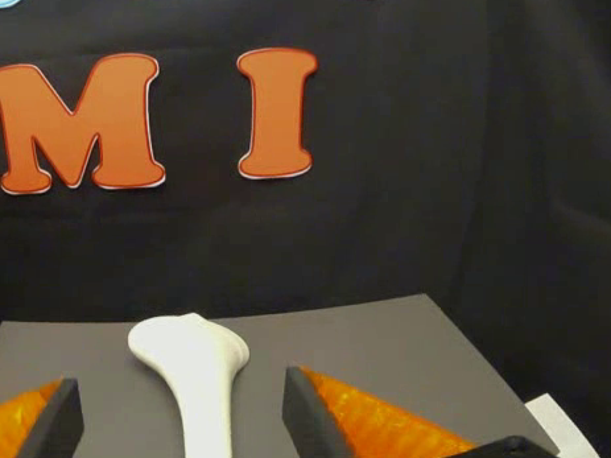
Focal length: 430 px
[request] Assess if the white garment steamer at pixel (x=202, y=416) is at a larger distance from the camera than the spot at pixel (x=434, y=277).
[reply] no
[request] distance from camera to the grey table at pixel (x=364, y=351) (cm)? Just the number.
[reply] 48.8
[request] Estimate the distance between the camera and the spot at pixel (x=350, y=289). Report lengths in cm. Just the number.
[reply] 118.7
